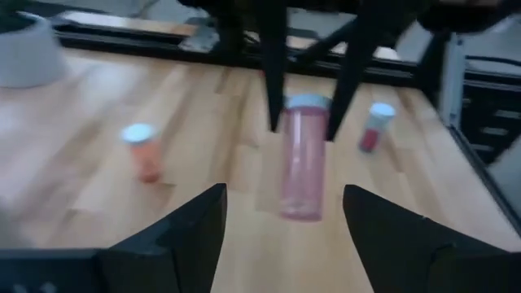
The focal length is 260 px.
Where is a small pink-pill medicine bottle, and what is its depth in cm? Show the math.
Pixel: (306, 113)
Opposite edges: (299, 219), (307, 93)
Apparent span = √((307 - 299)² + (219 - 93)²) = 126 px
Real span ≈ 6.2 cm
Distance from the camera = focal length · real span / apparent span = 260 · 6.2 / 126 = 12.8 cm
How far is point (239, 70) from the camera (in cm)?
47.4
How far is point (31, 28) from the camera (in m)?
0.375
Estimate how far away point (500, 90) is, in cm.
46.1
